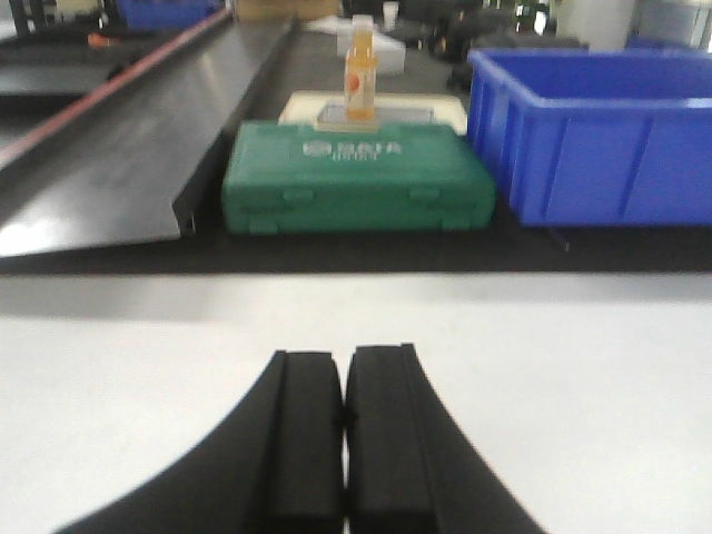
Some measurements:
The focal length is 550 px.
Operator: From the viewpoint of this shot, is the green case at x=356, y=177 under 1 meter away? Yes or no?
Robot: Yes
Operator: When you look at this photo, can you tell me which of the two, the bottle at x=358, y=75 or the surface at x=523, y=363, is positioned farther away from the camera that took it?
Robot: bottle at x=358, y=75
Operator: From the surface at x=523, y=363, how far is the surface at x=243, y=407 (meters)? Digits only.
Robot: 0.510
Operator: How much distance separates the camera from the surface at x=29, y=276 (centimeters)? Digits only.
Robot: 67.4
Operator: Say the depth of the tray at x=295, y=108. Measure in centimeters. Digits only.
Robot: 120.6
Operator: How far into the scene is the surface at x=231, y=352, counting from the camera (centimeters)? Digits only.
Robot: 56.0
